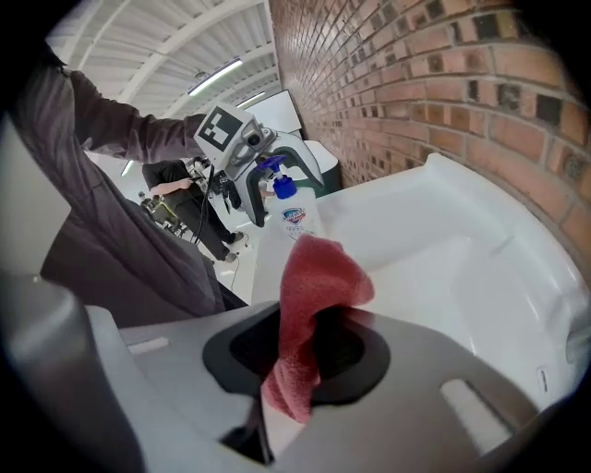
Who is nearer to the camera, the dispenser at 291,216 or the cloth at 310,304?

The cloth.

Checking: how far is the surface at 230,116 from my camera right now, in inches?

Approx. 5.8 in.

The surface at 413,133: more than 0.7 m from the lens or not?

No.

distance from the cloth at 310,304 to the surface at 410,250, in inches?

Approx. 8.4 in.

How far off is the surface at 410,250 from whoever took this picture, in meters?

Approx. 0.195 m.

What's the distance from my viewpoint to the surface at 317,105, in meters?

Approx. 1.131 m.

